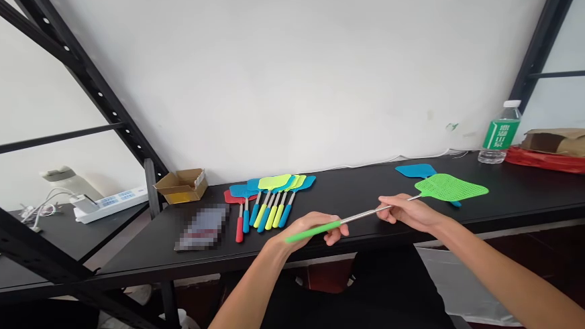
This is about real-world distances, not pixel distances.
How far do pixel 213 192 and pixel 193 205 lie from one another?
3.52 inches

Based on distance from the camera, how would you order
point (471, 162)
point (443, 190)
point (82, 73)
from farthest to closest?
point (471, 162)
point (82, 73)
point (443, 190)

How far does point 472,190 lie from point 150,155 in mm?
841

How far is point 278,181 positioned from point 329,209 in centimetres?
22.0

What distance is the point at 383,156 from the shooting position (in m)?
0.711

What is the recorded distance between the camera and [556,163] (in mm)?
476

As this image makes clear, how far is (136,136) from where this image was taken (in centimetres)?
67.4

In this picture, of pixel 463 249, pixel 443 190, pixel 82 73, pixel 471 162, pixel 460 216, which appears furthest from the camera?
pixel 471 162

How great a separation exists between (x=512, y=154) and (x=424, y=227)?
0.503 meters

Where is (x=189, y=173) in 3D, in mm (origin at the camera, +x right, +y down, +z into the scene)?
(-336, 44, 751)

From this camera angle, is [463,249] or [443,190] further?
[443,190]

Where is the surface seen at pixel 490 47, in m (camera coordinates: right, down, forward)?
(0.549, -0.429, 0.575)

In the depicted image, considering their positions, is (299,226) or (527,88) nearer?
(299,226)

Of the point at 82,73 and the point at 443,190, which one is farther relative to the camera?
the point at 82,73

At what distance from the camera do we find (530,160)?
0.531 m

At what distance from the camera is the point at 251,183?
70.6 centimetres

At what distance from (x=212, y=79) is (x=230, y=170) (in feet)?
1.139

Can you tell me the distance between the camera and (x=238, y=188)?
0.676 metres

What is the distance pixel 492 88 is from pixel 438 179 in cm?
53.0

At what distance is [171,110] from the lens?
66.6 cm

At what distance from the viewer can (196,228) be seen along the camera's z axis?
1.555 ft

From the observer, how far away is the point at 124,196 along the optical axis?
2.311 feet

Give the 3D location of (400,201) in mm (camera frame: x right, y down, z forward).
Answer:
(188, 85, 346)
